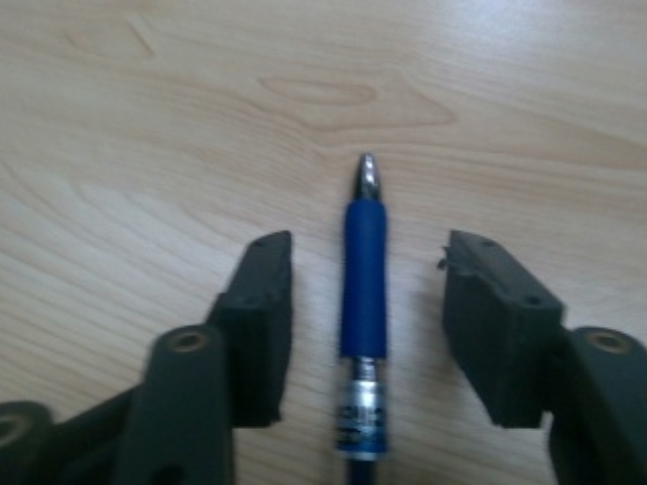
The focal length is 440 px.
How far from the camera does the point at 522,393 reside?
0.232 feet

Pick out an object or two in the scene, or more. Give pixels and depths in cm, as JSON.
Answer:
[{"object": "blue pen", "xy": [364, 273], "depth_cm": 10.5}]

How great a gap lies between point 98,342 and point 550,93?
0.487 feet

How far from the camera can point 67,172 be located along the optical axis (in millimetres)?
129

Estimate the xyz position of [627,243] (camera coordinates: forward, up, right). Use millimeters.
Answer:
(116, 0, 82)

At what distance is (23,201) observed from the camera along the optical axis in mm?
126

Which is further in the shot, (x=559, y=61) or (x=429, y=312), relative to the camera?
(x=559, y=61)

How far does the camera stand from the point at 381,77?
5.48 inches

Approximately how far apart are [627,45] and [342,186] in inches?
4.28

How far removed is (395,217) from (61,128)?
104 millimetres

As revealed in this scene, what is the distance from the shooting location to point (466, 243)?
87 millimetres

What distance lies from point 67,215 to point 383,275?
3.50 inches

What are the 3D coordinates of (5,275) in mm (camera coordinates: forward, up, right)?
(117, -9, -84)

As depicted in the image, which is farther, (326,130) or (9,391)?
(326,130)

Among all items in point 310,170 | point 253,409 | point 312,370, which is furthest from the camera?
point 310,170

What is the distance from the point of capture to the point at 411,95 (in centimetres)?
13.6

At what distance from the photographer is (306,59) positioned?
0.143 metres

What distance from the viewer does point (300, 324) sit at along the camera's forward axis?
0.363 feet
